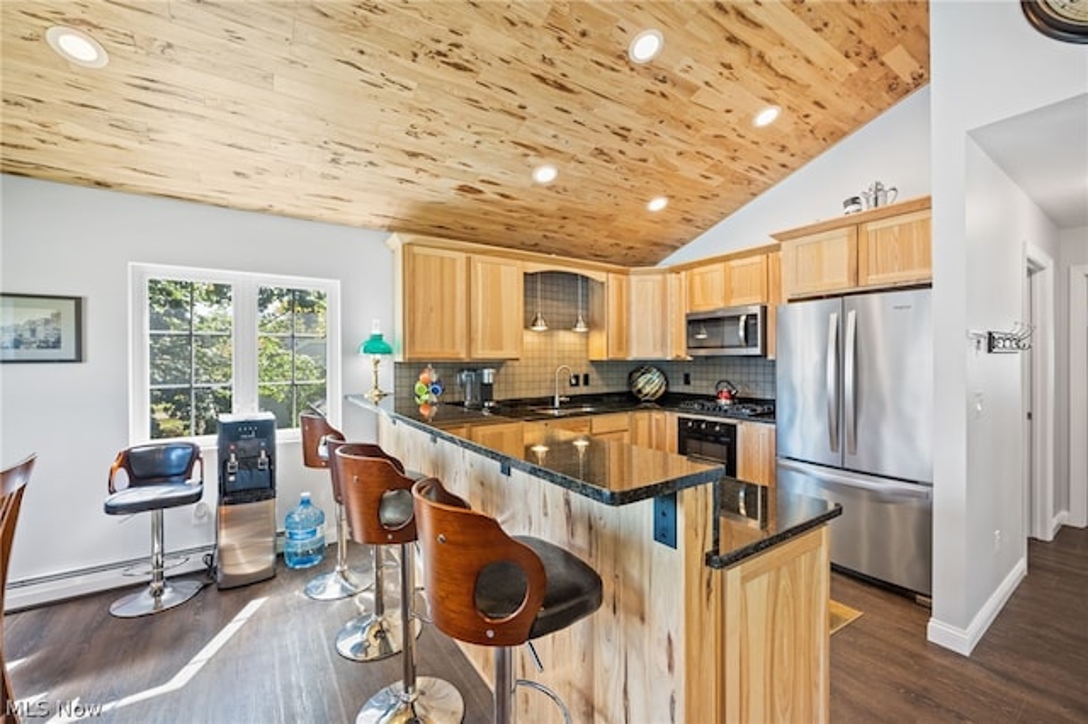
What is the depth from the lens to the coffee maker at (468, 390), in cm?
411.7
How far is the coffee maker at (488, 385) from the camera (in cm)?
418.4
